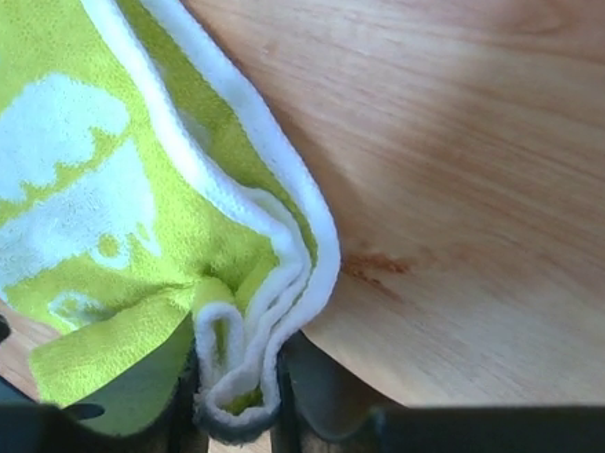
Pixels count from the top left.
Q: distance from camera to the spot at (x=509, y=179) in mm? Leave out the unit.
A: 102
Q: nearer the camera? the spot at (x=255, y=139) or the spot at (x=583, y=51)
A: spot at (x=583, y=51)
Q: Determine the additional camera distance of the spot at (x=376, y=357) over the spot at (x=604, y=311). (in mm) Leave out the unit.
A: 34
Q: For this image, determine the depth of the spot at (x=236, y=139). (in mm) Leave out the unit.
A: 122
